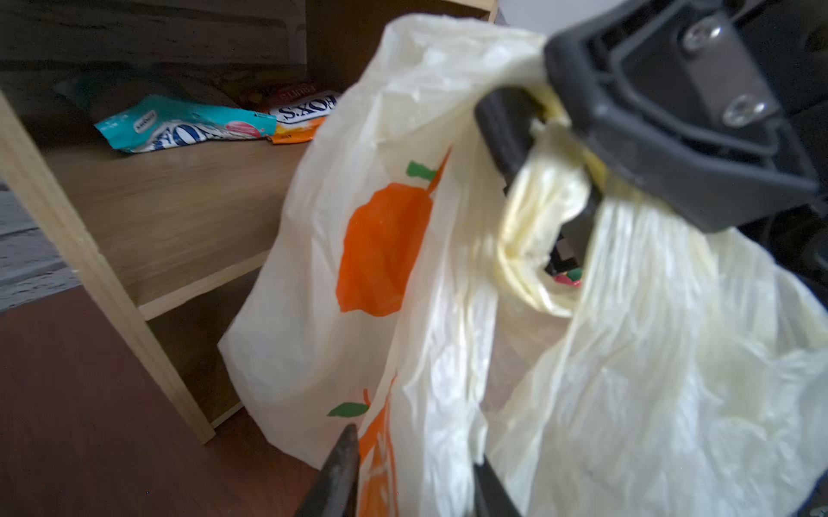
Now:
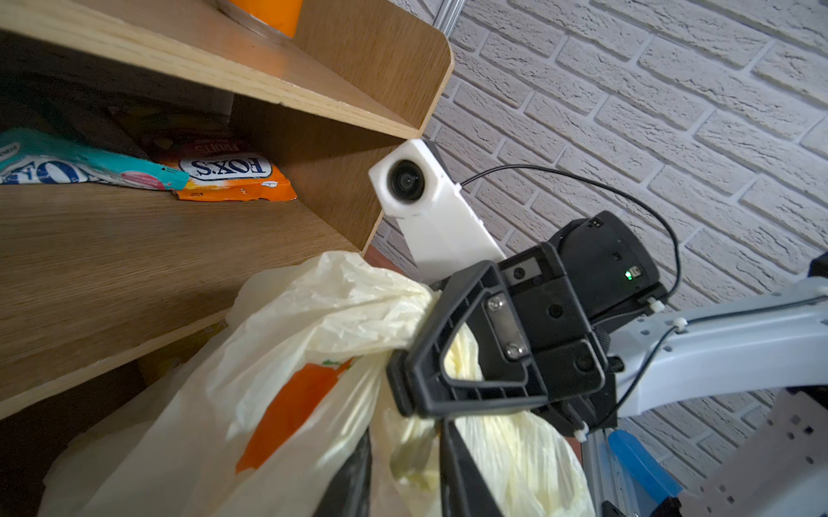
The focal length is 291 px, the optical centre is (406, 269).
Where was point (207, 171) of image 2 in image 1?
[292, 114]
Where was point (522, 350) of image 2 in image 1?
moved
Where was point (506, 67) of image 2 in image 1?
out of view
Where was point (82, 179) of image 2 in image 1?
[202, 137]
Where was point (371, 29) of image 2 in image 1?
out of view
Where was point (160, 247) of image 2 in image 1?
[263, 183]
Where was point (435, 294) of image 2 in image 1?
moved
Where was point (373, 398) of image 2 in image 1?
moved
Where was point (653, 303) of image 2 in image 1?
moved
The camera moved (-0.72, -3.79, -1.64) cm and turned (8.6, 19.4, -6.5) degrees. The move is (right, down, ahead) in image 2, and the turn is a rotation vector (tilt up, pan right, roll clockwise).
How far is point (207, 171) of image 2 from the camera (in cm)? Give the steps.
Match in image 1: (292, 114)
Lens distortion: small, but non-square pixels can throw off triangulation
Depth: about 30.3 cm
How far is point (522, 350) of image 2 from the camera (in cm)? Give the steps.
Match in image 1: it moved, so can't triangulate
Depth: about 13.3 cm
